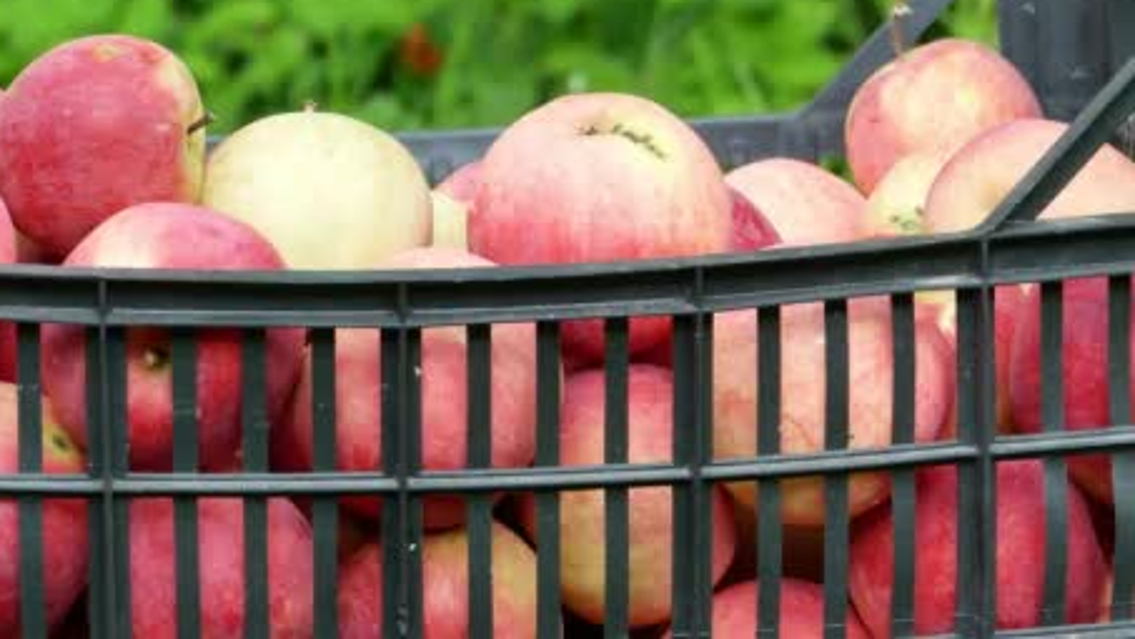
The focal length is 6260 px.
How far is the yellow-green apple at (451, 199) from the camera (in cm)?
180.9
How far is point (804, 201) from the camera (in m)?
1.807
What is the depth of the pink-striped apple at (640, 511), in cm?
164.9
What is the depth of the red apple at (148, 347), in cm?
161.6
